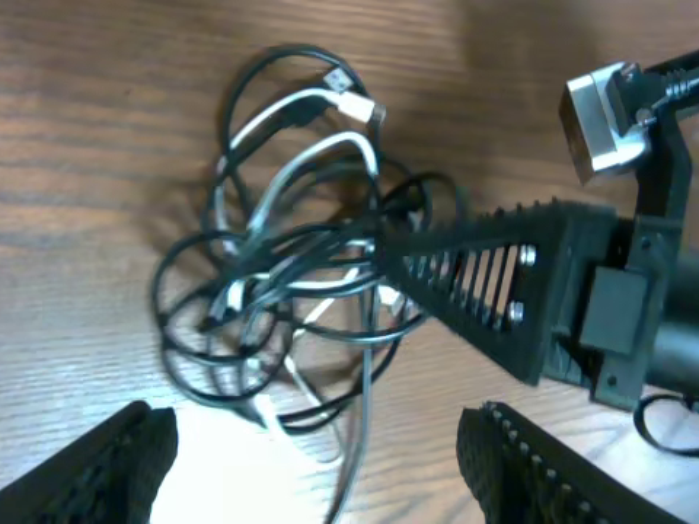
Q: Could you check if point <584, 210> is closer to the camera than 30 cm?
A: Yes.
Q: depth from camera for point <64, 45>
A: 20.4 cm.
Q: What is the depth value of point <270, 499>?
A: 26.4 cm.
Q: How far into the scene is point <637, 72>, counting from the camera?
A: 18.7 cm.
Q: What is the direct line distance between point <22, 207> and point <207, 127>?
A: 9.2 cm.
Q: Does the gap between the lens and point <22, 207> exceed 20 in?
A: No.
